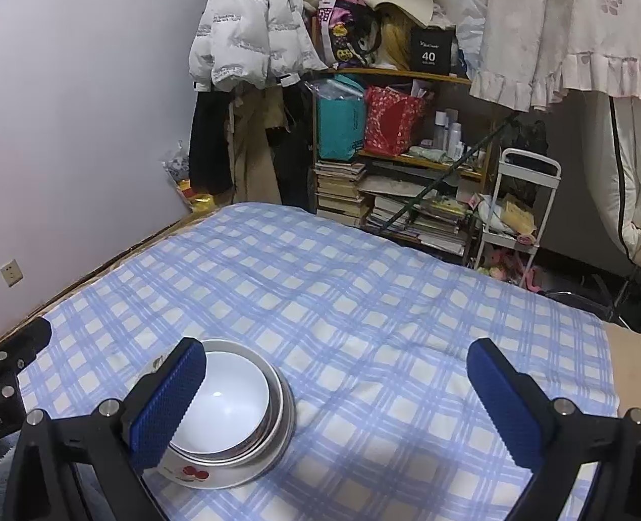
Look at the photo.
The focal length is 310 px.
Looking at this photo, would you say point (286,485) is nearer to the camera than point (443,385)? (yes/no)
yes

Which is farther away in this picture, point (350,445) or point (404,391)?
point (404,391)

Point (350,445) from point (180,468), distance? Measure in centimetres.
18.0 cm

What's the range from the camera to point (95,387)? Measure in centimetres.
31.5 cm

